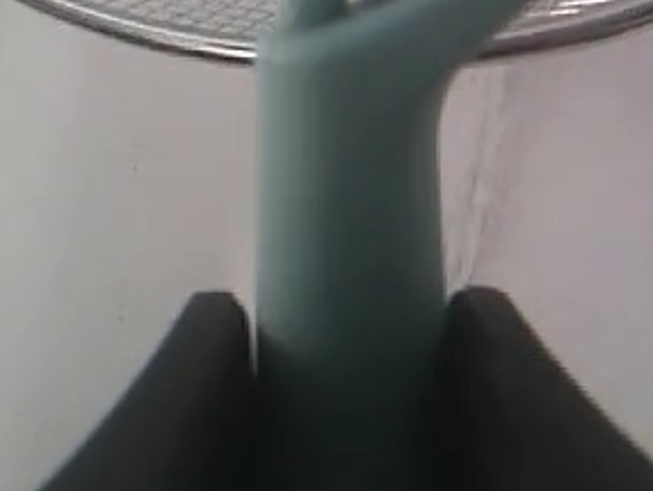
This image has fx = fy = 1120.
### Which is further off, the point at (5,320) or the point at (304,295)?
the point at (5,320)

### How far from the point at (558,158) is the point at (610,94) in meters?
approx. 0.020 metres

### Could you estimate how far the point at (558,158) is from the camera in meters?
approx. 0.275 metres

